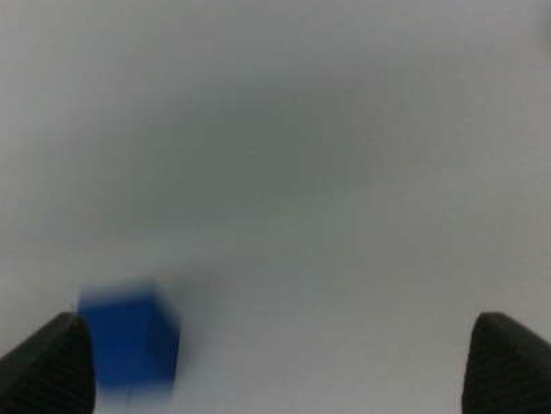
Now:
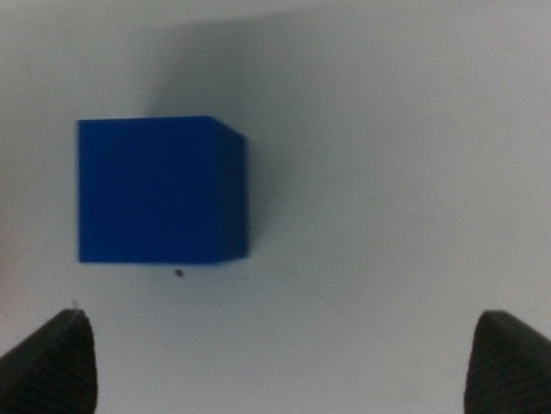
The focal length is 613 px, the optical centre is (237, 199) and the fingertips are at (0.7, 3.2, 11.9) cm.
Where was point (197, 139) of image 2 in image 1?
[143, 314]
